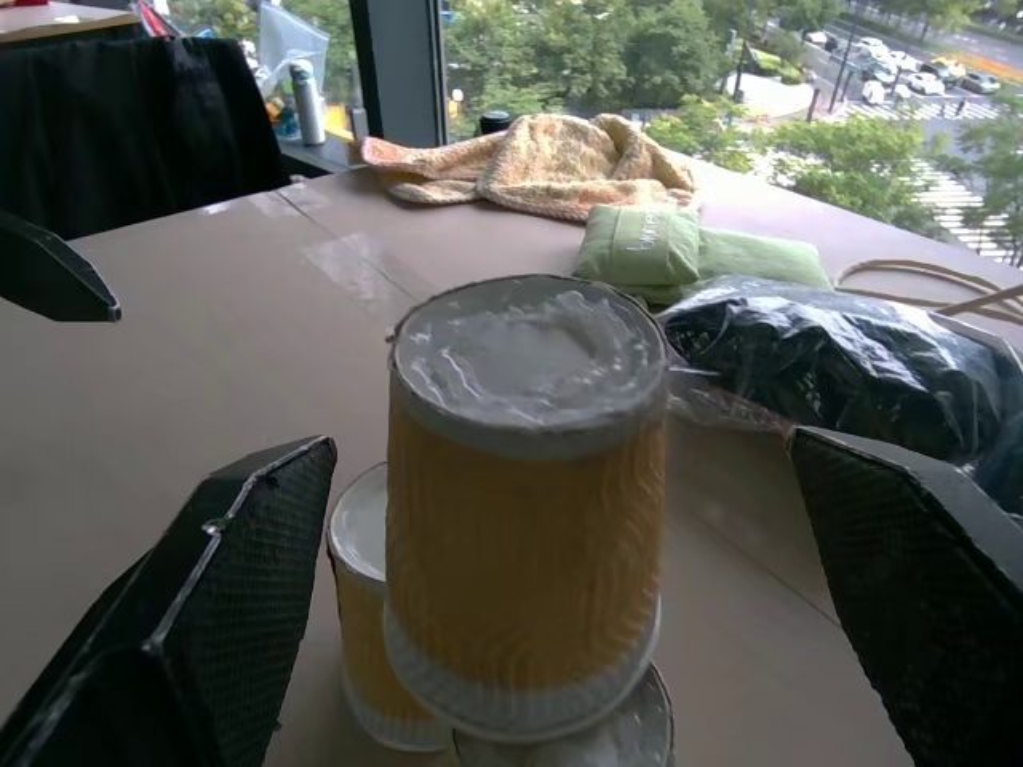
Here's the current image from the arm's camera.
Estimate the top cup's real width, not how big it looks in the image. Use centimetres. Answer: around 4.7 cm
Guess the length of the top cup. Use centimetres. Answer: around 7.6 cm
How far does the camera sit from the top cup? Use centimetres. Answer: around 9.4 cm
